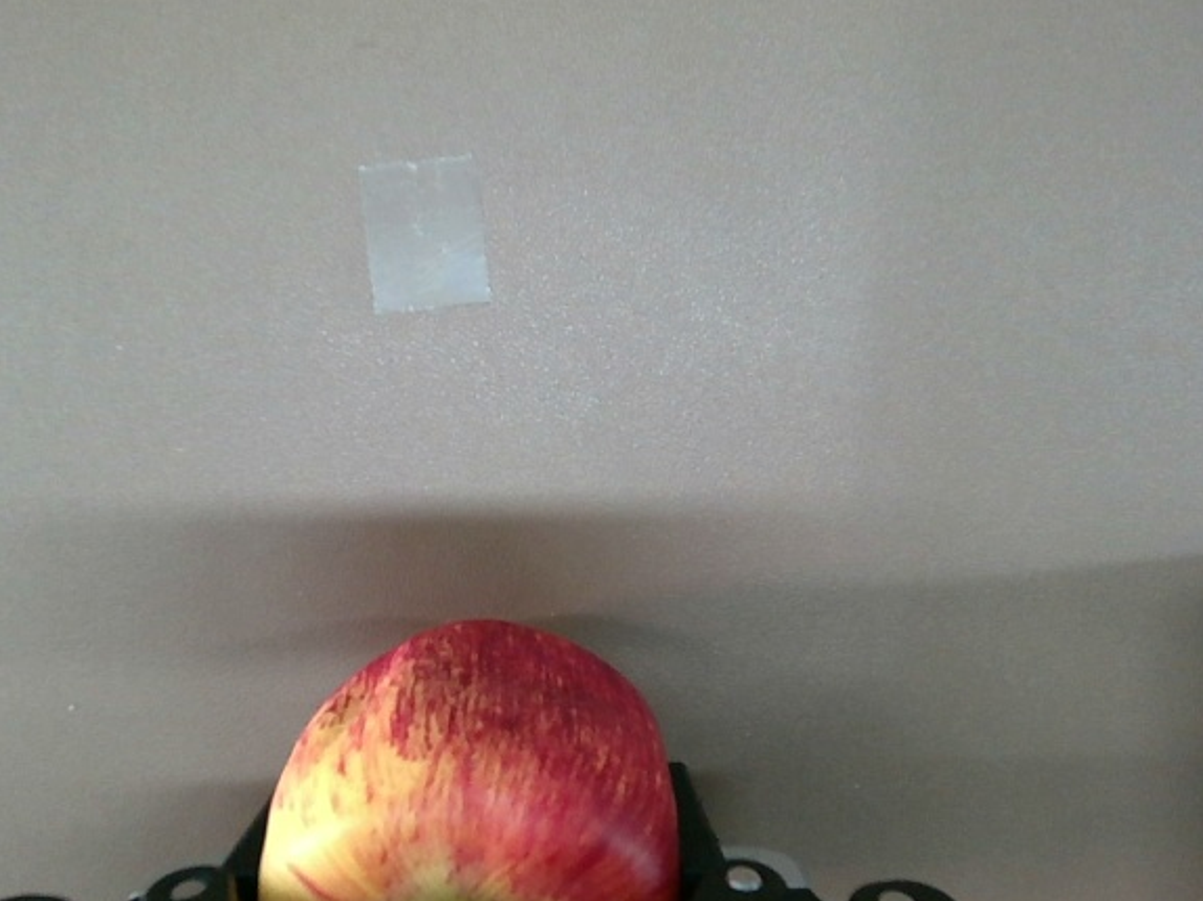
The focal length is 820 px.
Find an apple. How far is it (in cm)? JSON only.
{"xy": [472, 832], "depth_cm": 10.5}
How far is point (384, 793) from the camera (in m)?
0.107
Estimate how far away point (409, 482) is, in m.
0.164
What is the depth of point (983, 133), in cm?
16.4
